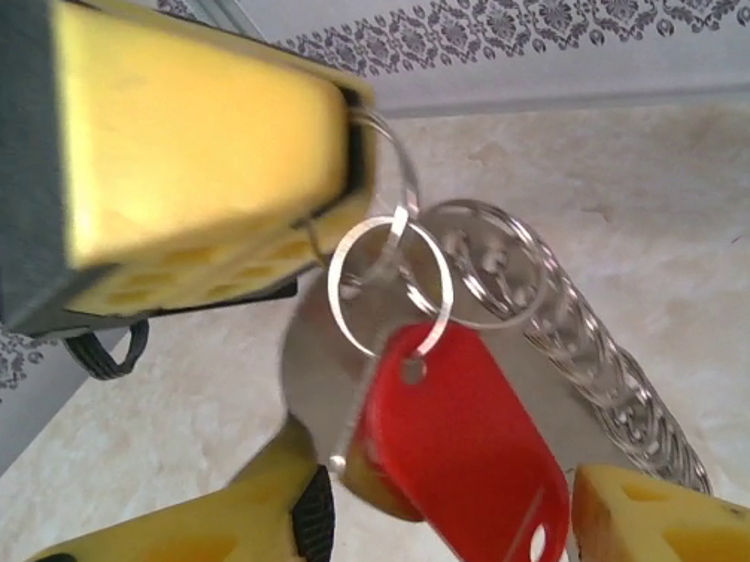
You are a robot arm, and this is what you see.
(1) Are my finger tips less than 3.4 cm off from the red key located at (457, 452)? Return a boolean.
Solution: True
